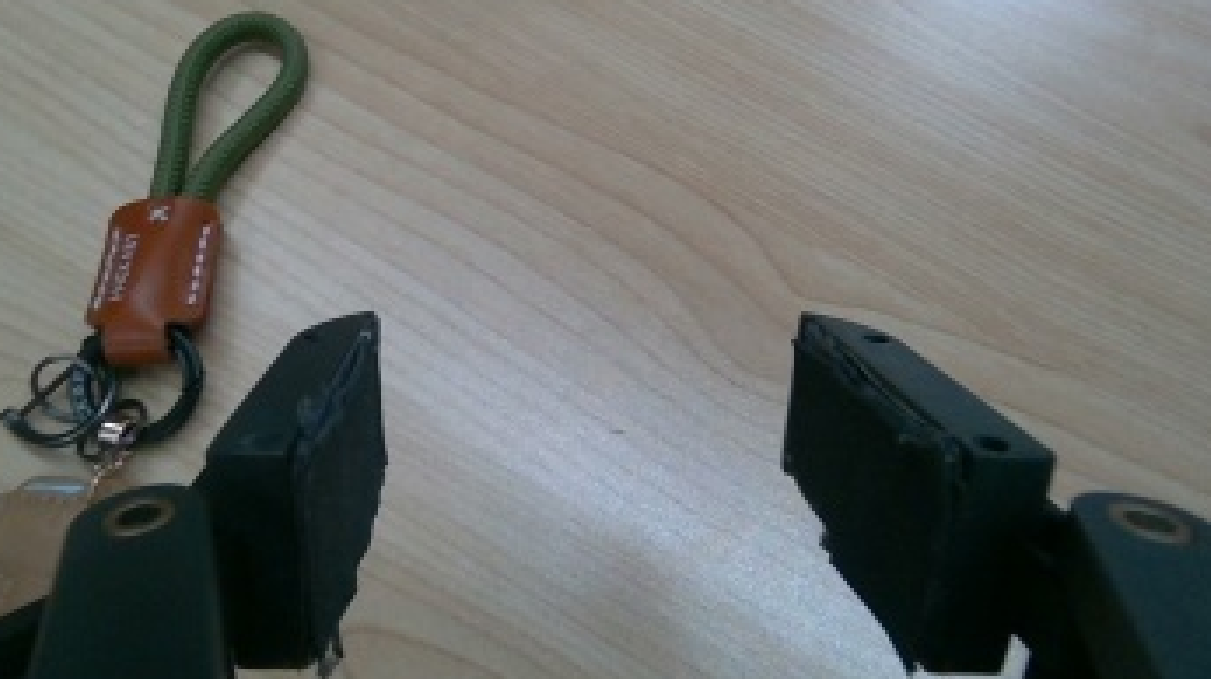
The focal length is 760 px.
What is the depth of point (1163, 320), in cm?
18.2
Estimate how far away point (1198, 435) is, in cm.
17.1
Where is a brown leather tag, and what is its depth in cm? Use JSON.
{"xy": [152, 288], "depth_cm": 16.4}
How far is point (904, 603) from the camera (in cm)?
7.4
